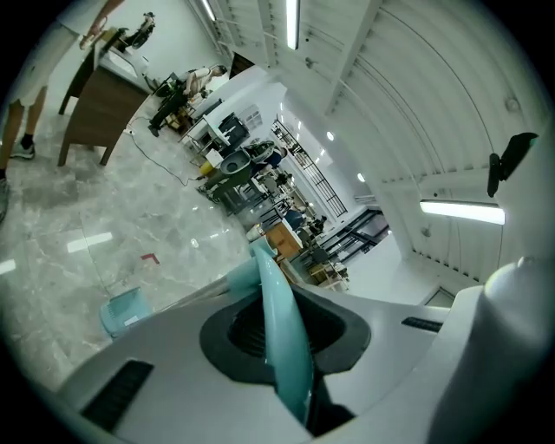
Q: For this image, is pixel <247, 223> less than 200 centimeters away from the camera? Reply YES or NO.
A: NO
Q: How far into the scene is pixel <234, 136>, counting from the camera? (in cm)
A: approximately 264.9 centimeters
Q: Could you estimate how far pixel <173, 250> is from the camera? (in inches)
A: approximately 36.7 inches
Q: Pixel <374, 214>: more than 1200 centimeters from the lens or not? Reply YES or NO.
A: NO
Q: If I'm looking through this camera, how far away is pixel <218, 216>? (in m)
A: approximately 1.992 meters
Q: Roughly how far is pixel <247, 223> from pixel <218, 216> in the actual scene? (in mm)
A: approximately 731 millimeters
